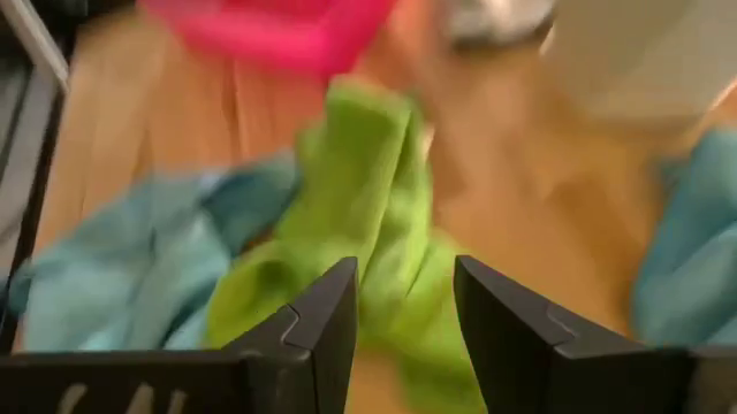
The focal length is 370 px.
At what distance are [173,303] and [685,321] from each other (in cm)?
30.9

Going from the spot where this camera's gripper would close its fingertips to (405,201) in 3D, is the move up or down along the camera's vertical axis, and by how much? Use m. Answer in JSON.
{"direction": "up", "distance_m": 0.023}

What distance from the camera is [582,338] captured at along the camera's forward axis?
0.061 m

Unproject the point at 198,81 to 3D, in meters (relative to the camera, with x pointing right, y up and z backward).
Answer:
(-0.188, 0.137, -0.399)

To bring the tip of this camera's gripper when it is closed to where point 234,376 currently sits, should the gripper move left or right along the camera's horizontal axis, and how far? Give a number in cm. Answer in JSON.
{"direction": "left", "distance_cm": 2.4}

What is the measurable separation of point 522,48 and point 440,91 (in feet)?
0.253

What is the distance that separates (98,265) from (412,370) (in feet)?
0.862

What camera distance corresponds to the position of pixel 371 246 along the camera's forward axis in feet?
0.708

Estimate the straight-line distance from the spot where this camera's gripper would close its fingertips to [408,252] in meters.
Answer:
0.112

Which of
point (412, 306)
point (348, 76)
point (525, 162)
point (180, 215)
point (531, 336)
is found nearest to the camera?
point (531, 336)

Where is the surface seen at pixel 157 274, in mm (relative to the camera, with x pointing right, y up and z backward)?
(-163, -49, -278)

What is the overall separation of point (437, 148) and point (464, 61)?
91 mm

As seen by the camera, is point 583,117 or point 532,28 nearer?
point 583,117

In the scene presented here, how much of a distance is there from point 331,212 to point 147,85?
33.2cm

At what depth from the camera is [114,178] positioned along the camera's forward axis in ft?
1.199

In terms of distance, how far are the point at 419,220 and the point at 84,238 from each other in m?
0.284

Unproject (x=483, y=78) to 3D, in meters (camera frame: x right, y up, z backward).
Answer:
(0.090, 0.107, -0.308)

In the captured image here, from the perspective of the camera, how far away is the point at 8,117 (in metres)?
0.444

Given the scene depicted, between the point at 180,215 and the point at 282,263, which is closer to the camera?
the point at 282,263

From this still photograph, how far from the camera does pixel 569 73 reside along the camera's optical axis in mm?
269

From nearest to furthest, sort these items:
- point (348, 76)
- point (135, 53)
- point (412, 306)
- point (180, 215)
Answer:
1. point (412, 306)
2. point (180, 215)
3. point (348, 76)
4. point (135, 53)

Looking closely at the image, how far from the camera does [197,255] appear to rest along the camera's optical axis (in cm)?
27.3

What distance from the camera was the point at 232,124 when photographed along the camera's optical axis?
1.173 feet

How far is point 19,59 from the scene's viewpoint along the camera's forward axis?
1.580 ft

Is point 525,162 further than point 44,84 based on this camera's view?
No

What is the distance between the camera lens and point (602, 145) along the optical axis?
257 mm

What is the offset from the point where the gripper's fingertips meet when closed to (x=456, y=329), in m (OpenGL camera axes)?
(0.039, -0.054, -0.114)
